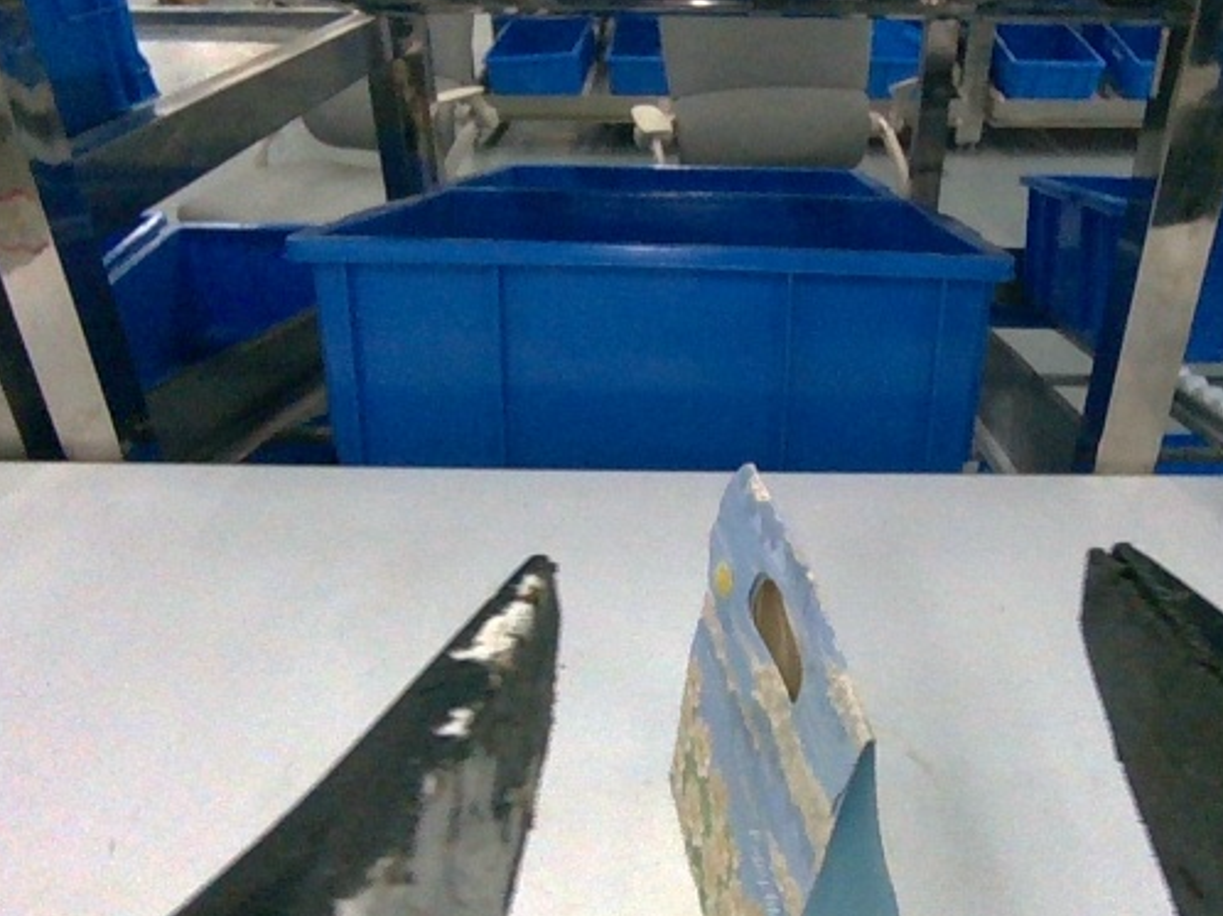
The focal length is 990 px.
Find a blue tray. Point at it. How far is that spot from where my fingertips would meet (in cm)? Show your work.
Where the fingertips would meet: pixel (831, 588), depth ≈ 10.0 cm
Blue tray: pixel (504, 325), depth ≈ 64.0 cm
Forward = object depth - fingertip depth = 64.0 - 10.0 = 54.0 cm
Right of the fingertips ≈ -16.4 cm
Down from the fingertips ≈ -4.8 cm
Straight-line distance = √(forward² + right² + down²) = √(54.0² + (-16.4)² + (-4.8)²) = 56.6 cm
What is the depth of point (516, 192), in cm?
95.6
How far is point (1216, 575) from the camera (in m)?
0.530
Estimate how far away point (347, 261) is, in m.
0.625
